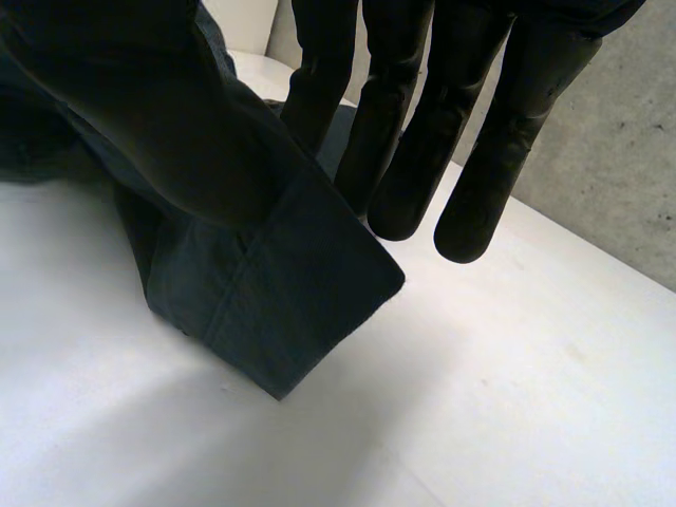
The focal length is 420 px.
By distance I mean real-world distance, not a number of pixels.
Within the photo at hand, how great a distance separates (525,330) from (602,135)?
1.295 ft

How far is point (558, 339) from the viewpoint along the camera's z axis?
32.4 cm

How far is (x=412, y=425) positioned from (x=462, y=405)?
39 mm

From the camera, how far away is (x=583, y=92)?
0.564m

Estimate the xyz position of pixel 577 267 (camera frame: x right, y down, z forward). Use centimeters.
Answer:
(28.5, 2.1, 48.5)

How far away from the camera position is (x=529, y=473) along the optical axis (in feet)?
0.688

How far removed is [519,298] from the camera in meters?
0.354

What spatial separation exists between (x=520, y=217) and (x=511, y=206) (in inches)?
1.42

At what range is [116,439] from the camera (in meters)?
0.155

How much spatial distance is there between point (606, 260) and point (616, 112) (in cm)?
19.7

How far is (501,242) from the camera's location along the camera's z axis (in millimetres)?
453

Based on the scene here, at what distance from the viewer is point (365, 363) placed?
0.229 metres

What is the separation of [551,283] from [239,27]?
73.2 centimetres

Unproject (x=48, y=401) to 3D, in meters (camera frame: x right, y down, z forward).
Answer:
(-0.110, 0.058, 0.158)

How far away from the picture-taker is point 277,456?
6.73 inches

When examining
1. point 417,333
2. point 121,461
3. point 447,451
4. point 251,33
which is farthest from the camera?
point 251,33

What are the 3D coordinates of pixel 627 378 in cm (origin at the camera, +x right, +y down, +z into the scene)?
(22.5, 9.9, 31.6)

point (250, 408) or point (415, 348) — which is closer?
point (250, 408)

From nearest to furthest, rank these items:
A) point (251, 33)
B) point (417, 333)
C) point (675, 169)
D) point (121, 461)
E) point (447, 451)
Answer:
1. point (121, 461)
2. point (447, 451)
3. point (417, 333)
4. point (675, 169)
5. point (251, 33)

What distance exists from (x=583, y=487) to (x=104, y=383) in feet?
0.781

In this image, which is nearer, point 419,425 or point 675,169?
point 419,425

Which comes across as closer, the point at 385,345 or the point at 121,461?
the point at 121,461

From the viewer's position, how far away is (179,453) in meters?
0.159
